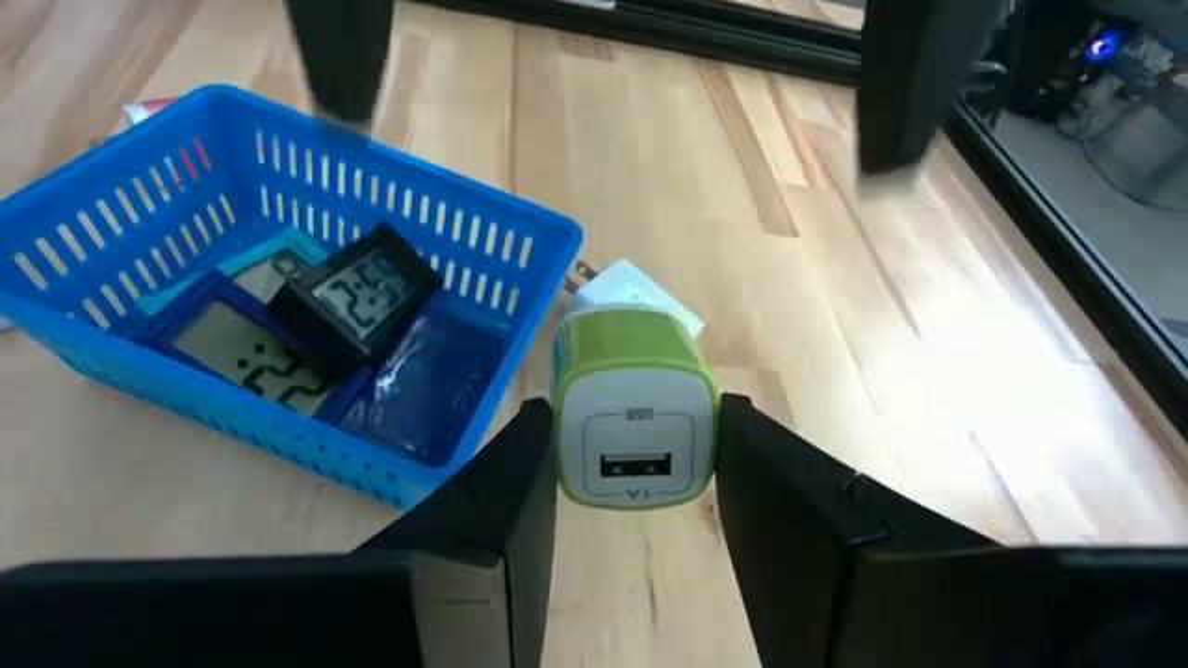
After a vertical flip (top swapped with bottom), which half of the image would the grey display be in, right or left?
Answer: Left.
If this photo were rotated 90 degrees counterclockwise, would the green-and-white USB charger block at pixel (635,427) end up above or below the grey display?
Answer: Above.
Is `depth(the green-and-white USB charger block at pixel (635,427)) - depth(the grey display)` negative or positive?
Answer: Negative.
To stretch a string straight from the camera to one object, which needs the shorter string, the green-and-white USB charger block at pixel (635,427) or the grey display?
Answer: The green-and-white USB charger block.
